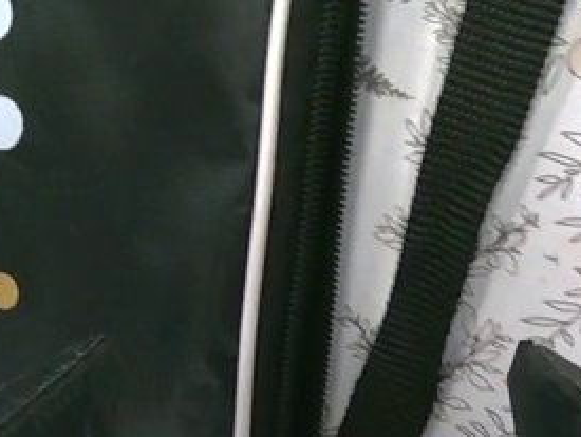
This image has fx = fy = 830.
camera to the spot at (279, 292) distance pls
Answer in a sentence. That's 0.165 m.
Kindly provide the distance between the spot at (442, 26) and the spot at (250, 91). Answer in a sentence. I'd say 0.048 m.
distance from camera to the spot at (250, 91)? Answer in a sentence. That's 0.161 m.
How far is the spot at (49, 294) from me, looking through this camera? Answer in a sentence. The camera is 0.187 m from the spot at (49, 294).
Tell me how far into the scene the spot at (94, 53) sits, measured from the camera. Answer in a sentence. The depth is 0.175 m.
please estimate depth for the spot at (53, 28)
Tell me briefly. About 0.179 m from the camera.
